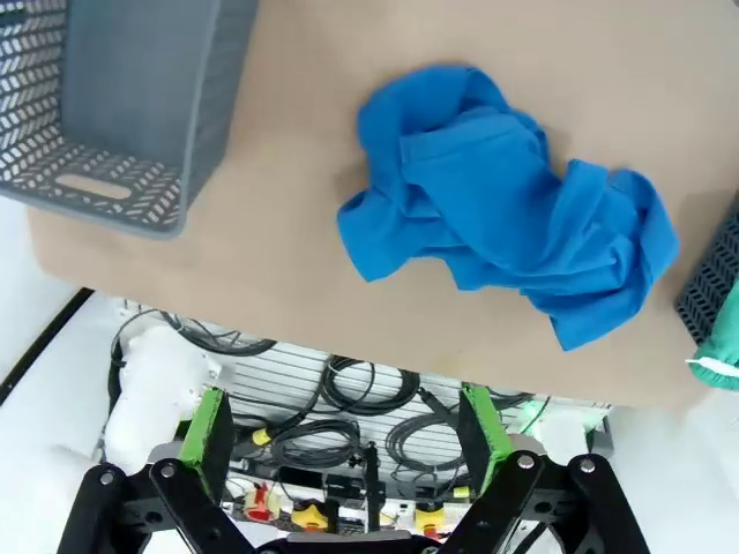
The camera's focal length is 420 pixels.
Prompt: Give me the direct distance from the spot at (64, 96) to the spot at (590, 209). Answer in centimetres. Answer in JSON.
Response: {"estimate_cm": 52.5}

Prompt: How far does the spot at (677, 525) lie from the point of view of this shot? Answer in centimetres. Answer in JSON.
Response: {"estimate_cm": 119.8}

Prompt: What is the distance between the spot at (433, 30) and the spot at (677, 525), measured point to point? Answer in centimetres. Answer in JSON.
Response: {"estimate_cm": 199.9}

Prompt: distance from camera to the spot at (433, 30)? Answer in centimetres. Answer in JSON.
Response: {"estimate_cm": 31.6}

